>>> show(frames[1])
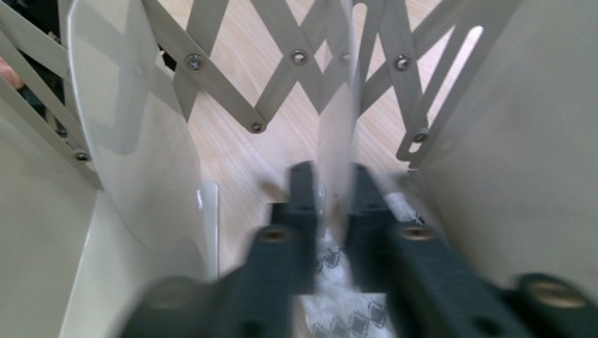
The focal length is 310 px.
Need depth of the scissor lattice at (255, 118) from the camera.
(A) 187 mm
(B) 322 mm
(A)
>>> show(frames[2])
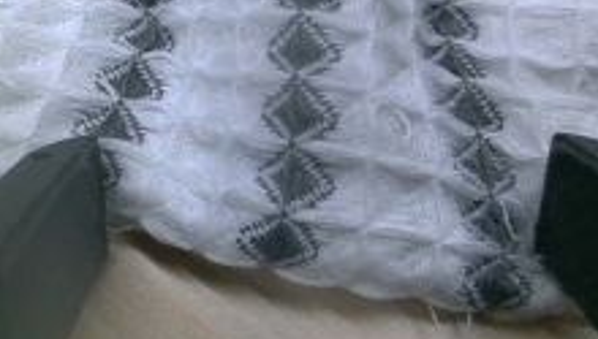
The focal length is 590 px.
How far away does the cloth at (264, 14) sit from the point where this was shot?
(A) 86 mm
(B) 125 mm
(A)
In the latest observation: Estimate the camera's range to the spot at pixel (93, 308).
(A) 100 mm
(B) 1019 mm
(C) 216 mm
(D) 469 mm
(A)
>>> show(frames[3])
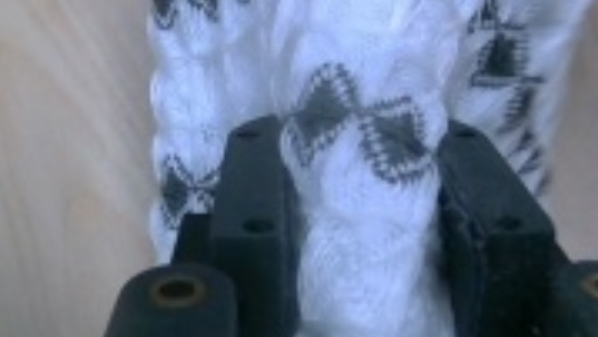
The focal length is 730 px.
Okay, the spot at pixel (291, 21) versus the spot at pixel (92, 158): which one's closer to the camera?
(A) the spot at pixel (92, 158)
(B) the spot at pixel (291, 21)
(B)
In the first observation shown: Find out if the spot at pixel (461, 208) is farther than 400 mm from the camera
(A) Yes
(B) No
(B)
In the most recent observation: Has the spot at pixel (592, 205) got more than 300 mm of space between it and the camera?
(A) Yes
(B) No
(B)
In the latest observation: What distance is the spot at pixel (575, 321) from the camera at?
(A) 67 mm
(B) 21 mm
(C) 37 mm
(A)
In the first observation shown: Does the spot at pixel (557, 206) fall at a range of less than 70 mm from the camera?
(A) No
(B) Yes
(A)
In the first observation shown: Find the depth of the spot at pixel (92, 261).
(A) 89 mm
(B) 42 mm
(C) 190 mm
(C)
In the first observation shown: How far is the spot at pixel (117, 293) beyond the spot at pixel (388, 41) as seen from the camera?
28 mm
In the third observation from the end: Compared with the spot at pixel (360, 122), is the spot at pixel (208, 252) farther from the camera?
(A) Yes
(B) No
(B)
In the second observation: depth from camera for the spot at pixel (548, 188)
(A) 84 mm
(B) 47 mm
(A)
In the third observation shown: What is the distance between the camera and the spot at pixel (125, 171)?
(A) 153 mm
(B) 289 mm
(A)
